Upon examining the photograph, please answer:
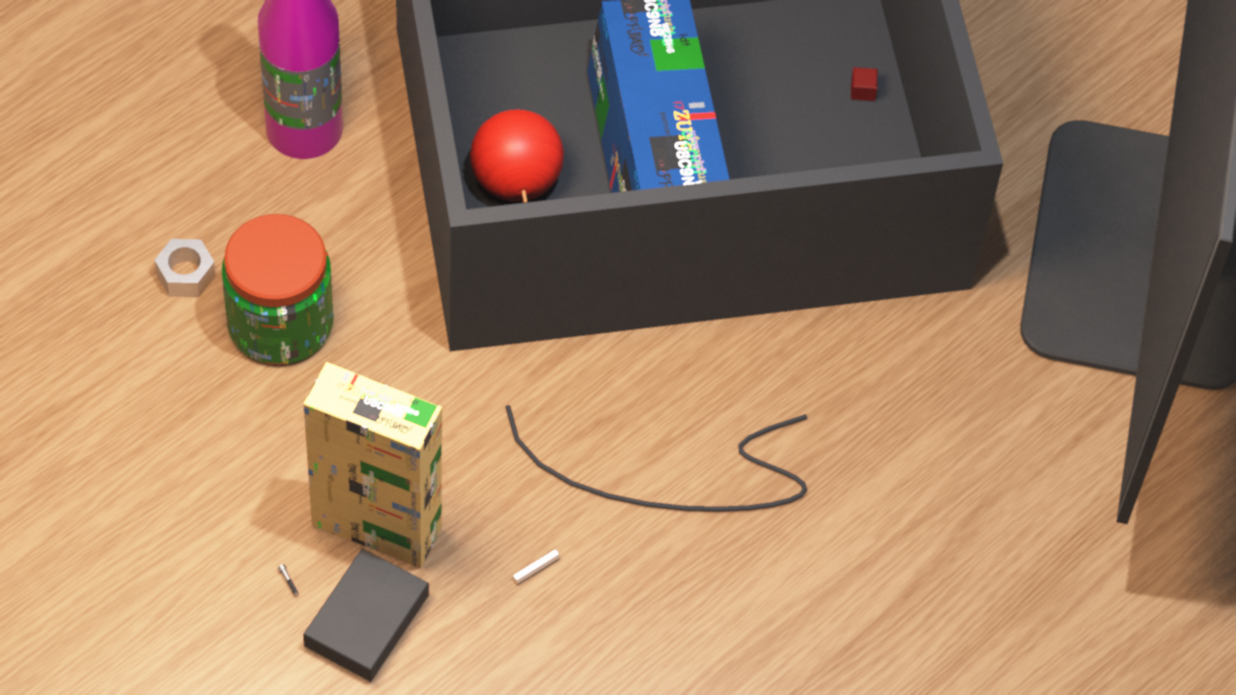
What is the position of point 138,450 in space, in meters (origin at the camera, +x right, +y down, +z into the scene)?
(-0.350, 0.075, 2.443)

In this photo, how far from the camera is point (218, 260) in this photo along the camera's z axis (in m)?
2.531

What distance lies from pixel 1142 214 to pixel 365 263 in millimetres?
598

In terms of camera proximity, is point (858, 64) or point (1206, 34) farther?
point (858, 64)

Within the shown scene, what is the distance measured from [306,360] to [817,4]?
0.519 metres

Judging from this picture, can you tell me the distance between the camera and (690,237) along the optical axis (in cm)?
241.8

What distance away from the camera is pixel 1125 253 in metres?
2.560

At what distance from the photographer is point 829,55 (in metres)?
2.652

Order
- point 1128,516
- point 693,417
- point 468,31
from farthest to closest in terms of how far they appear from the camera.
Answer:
point 468,31 → point 693,417 → point 1128,516

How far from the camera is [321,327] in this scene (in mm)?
2467

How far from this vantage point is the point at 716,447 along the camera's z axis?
2.467 meters

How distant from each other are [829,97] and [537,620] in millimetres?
512

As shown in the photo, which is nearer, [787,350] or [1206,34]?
[1206,34]

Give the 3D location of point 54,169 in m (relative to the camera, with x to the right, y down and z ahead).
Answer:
(-0.432, -0.136, 2.566)

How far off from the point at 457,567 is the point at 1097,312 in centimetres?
52.7

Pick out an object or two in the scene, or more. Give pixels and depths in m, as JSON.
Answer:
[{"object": "cube", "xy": [863, 84], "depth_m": 2.616}]

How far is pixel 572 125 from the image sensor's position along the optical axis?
260.6 cm

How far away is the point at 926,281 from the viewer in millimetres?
2527
